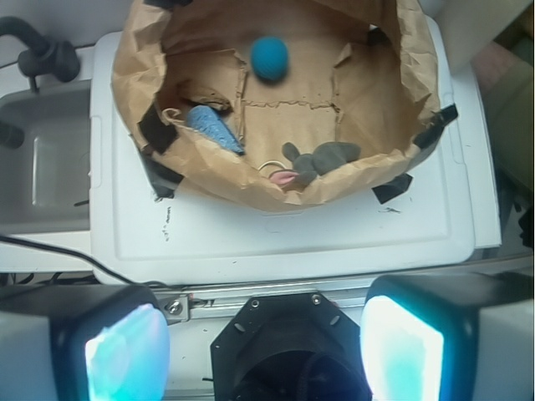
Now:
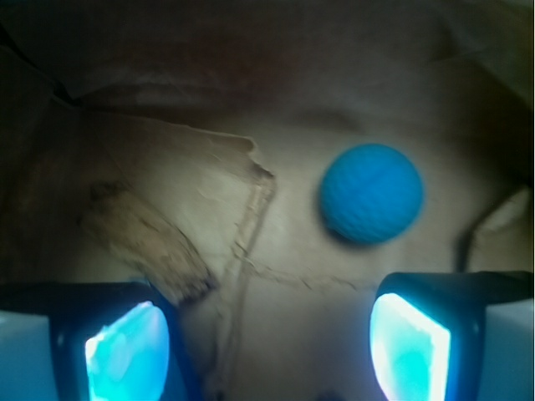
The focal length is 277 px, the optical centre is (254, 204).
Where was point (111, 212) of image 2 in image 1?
[189, 87]
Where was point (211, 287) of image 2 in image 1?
[230, 108]
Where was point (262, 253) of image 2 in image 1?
[248, 96]
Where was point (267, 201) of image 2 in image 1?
[246, 74]
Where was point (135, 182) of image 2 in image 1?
[193, 79]
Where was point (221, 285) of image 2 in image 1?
[234, 108]
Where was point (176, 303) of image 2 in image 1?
[219, 109]
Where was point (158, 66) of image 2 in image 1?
[193, 31]
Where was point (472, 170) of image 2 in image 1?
[335, 45]
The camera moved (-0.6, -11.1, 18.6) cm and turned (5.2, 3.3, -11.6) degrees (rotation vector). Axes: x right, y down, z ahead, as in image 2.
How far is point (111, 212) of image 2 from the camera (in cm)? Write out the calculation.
In image 1: (189, 87)
Lens distortion: small
Without the rotation = (189, 87) rotated by (-5.2, -3.3, 11.6) degrees = (197, 102)
Parallax in y = 102 − 212 = -110 px
Pixels from centre = 102 − 204 = -102 px
Depth = (focal length × move down − pixels from centre × move ahead) ÷ parallax = (277 × (-11.1) − (-102) × 18.6) ÷ (-110) = (-3074.7 − (-1897.2)) ÷ (-110) = -1177.5 ÷ (-110) = 10.7 cm
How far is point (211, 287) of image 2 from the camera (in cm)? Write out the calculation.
In image 1: (230, 108)
Lens distortion: small
Without the rotation = (230, 108) rotated by (-5.2, -3.3, 11.6) degrees = (232, 130)
Parallax in y = 130 − 287 = -157 px
Pixels from centre = 130 − 204 = -74 px
Depth = (focal length × move down − pixels from centre × move ahead) ÷ parallax = (277 × (-11.1) − (-74) × 18.6) ÷ (-157) = (-3074.7 − (-1376.4)) ÷ (-157) = -1698.3 ÷ (-157) = 10.8 cm
